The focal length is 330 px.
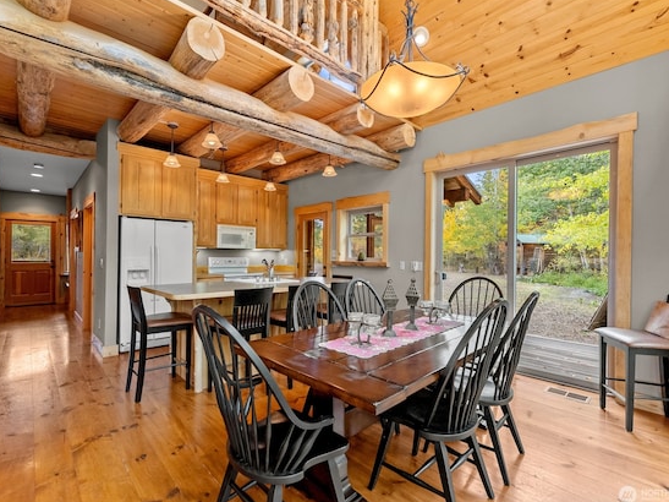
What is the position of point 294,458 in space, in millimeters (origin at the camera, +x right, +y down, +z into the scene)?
(-150, 755, 1190)

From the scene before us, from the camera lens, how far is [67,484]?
1659 mm

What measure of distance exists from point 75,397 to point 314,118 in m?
3.59

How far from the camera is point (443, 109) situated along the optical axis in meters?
3.92

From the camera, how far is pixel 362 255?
5087 millimetres

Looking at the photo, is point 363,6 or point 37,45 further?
point 363,6

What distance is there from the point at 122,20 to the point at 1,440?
289cm

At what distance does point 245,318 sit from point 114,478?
1320mm

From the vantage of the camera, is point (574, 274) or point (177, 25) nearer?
point (177, 25)

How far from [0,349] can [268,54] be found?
4.82 meters

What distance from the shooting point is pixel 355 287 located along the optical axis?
3039 millimetres

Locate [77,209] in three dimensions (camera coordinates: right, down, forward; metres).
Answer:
(-4.76, -0.76, 5.90)

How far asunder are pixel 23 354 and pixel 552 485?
5309mm

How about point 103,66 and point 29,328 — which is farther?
point 29,328

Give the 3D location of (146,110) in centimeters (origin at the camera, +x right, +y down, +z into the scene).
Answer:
(-194, -143, 332)

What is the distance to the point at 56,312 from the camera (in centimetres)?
654

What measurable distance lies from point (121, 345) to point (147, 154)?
2.43 metres

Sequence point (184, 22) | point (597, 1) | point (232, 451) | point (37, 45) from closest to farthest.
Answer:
point (232, 451)
point (37, 45)
point (184, 22)
point (597, 1)

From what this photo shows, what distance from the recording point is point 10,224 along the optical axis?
7149 millimetres

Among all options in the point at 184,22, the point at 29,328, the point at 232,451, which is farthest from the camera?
the point at 29,328

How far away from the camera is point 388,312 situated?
6.68 feet

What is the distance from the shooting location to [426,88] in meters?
1.95

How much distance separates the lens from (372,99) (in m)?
2.06
